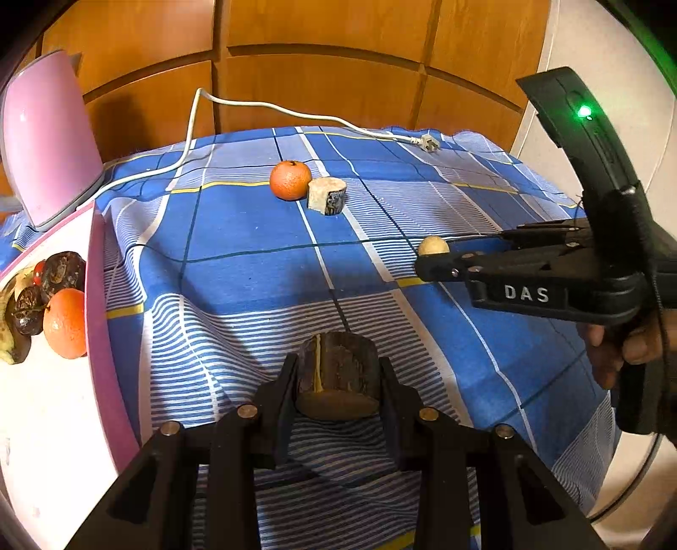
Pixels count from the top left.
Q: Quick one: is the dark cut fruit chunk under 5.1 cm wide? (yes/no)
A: Yes
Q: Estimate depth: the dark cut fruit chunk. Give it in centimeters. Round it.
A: 9 cm
